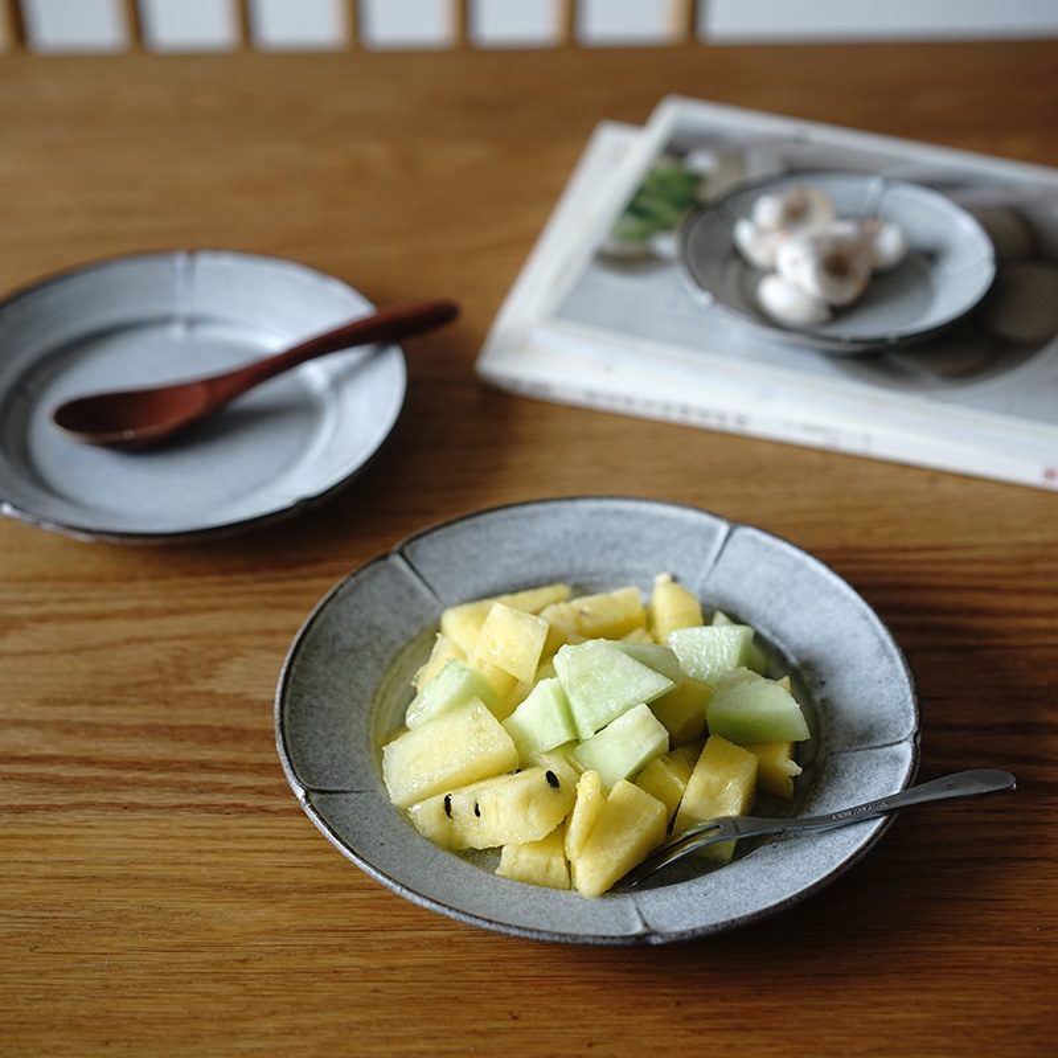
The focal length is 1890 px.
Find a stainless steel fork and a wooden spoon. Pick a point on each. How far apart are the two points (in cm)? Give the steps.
Stainless steel fork: pixel (828, 821), depth ≈ 60.7 cm
Wooden spoon: pixel (218, 392), depth ≈ 82.5 cm
Offset across the image ≈ 27.9 cm
Depth offset = 82.5 − 60.7 = 21.8 cm
Distance = √(offset across the image² + depth offset²) = √(27.9² + 21.8²) = 35.4 cm
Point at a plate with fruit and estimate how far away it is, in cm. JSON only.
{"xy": [593, 720], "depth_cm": 62.8}
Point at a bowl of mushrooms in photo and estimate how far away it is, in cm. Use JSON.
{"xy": [839, 259], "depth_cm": 85.3}
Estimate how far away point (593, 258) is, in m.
0.899
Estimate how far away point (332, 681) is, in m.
0.666
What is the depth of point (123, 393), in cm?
82.4
